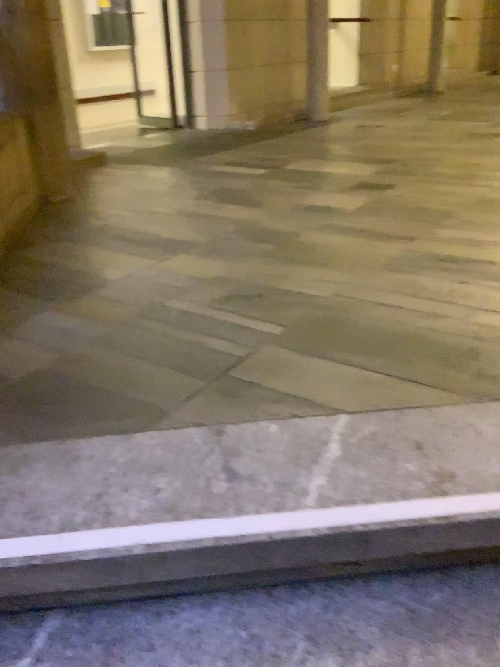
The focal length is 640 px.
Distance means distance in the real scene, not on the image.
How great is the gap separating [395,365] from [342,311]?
36 centimetres

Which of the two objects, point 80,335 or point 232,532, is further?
point 80,335

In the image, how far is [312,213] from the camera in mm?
3013

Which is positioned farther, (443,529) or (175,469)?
(175,469)

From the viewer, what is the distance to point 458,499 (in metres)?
1.16

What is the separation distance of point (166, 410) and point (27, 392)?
1.22ft

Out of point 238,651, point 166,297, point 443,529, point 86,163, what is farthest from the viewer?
point 86,163

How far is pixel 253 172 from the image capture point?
394 cm

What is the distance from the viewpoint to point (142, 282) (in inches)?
88.6

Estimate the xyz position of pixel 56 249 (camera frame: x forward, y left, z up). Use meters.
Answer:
(2.64, 0.81, 0.35)

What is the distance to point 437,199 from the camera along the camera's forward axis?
3.19m

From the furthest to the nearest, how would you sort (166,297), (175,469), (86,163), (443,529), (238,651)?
(86,163), (166,297), (175,469), (443,529), (238,651)

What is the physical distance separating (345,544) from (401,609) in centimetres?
15

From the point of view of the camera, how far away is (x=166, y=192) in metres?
3.48

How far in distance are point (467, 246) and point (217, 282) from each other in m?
1.01

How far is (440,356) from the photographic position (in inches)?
65.2

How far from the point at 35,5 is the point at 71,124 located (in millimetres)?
1293

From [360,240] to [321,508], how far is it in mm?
1637

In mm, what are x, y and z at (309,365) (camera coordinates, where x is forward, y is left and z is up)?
(1647, -154, -83)

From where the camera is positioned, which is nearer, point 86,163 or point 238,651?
point 238,651

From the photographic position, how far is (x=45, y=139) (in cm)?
327

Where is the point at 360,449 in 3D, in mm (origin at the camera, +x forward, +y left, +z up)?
(1322, -227, -237)

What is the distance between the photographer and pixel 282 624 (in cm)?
112
